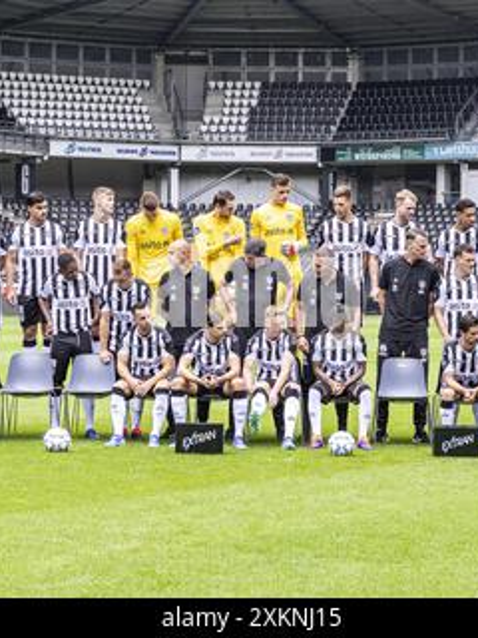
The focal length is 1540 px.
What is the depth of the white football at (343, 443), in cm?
1243.0
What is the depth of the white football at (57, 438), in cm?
1265.6
